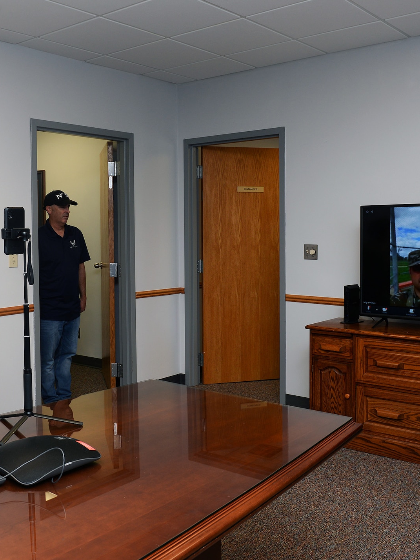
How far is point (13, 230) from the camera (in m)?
2.059
